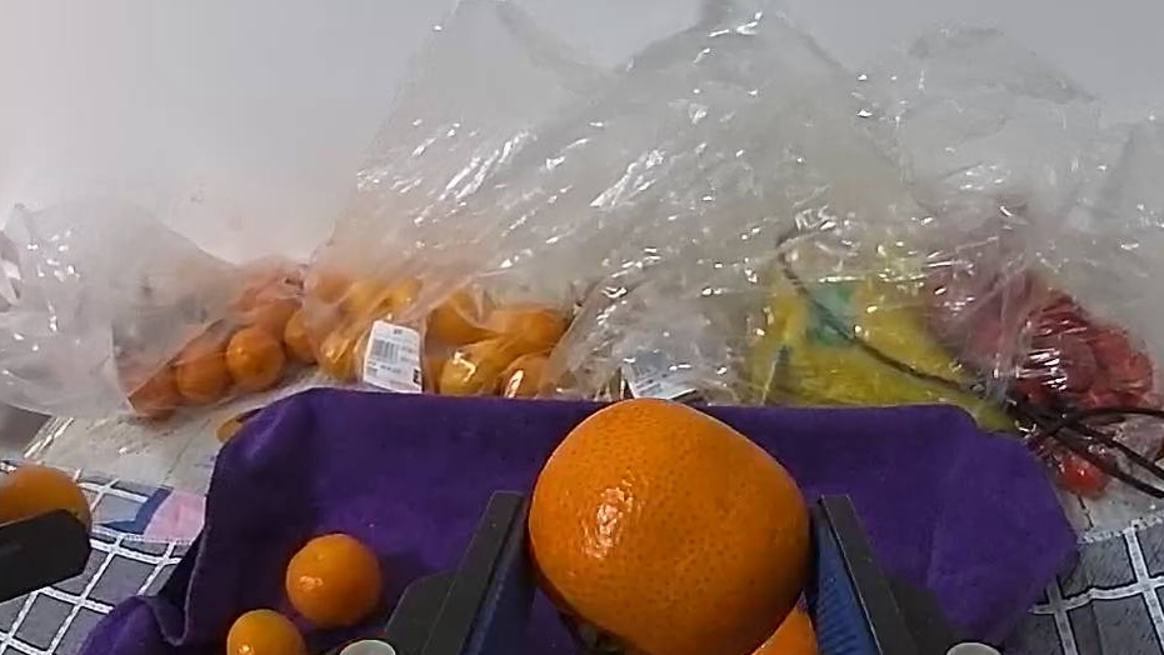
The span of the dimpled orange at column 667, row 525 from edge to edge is 4 centimeters.
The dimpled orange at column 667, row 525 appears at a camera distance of 10 centimeters.
